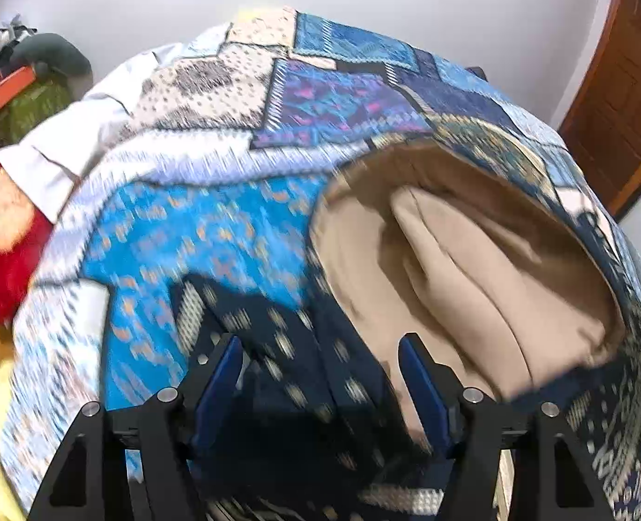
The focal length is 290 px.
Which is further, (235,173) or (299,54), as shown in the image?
(299,54)

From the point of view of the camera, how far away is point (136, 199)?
229mm

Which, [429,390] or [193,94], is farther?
[193,94]

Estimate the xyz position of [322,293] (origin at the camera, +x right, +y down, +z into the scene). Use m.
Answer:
(0.001, 0.019, 0.165)

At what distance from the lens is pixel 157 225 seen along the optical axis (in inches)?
9.08

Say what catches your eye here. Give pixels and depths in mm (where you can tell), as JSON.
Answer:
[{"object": "red plush toy", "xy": [0, 245]}, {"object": "beige garment", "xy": [473, 264]}, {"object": "blue patchwork bedspread", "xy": [209, 227], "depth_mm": 249}, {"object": "brown wooden door", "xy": [631, 106]}, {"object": "white cloth", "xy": [88, 130]}]

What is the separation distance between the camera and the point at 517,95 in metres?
1.331

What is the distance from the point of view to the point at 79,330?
5.64 inches

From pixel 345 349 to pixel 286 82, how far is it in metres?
0.413

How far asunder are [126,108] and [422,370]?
53.4cm

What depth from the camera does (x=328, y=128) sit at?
0.999 ft

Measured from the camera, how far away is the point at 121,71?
404mm

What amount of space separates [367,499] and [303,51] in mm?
626

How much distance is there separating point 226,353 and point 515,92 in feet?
7.048

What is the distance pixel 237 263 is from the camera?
0.242m

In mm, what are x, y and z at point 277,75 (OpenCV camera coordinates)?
(-69, -300, 389)

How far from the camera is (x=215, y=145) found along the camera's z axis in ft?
0.949

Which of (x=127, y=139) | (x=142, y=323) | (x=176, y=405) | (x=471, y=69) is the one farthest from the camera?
(x=471, y=69)
